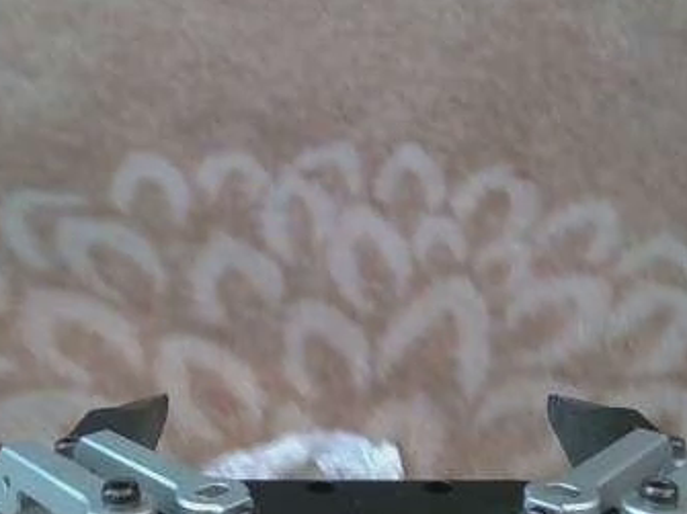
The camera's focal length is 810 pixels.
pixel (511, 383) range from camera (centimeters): 32
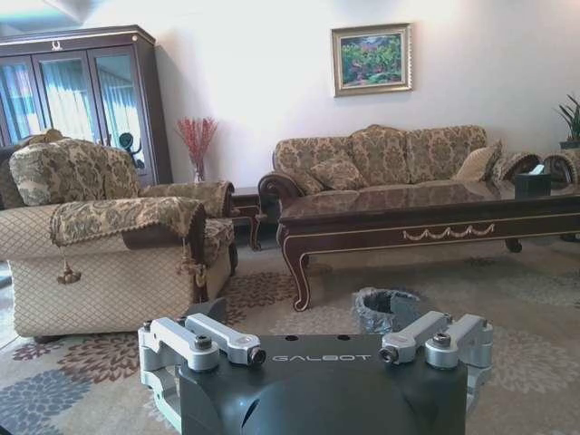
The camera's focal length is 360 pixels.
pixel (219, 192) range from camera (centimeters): 240
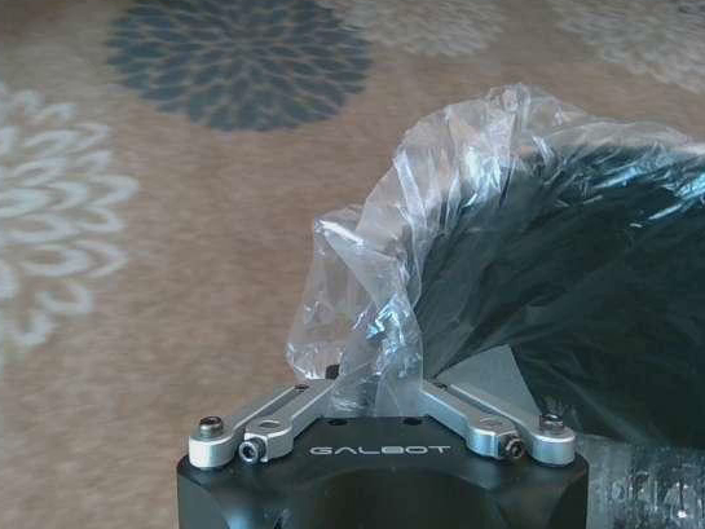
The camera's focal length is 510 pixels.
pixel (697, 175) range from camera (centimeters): 22
